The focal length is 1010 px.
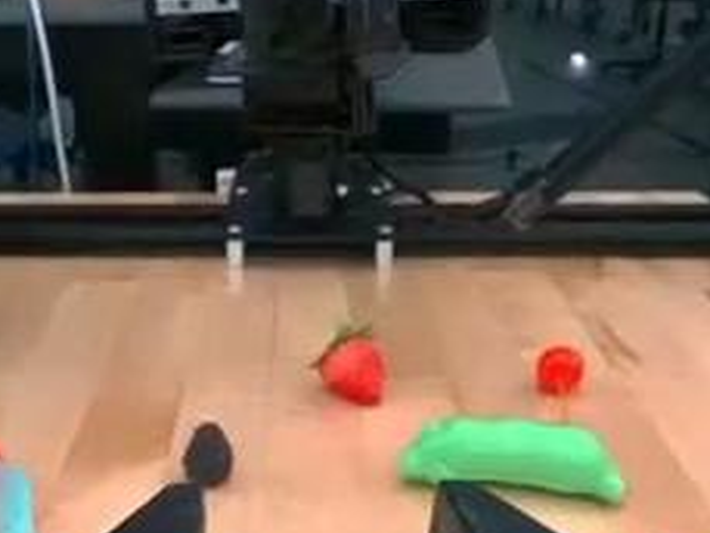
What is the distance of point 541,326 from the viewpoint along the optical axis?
0.637 meters

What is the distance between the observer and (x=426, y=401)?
0.535 m

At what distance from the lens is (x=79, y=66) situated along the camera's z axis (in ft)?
3.430

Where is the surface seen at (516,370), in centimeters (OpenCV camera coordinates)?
(8.8, 5.9, 57.5)

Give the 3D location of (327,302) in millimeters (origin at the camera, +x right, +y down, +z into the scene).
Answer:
(-21, 24, 665)

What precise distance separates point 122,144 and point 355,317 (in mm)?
535

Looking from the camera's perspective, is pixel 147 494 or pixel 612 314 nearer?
pixel 147 494

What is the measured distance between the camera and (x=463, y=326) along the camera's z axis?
0.633 meters

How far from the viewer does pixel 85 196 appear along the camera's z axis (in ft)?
2.913

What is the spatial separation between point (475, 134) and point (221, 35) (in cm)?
57.5

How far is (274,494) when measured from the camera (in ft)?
1.438

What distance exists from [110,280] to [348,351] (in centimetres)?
23.7

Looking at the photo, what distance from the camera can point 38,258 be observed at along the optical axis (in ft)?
2.396

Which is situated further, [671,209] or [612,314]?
[671,209]

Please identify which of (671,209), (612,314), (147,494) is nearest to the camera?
(147,494)

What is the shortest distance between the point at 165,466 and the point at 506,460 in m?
0.155

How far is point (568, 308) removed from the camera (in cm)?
66.9

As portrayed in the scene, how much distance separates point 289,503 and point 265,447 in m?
0.053

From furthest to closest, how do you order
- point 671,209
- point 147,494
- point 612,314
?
point 671,209, point 612,314, point 147,494

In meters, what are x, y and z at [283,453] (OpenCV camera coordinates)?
(-0.035, 0.090, 0.473)

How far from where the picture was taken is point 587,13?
4121 millimetres

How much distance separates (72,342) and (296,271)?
190 millimetres
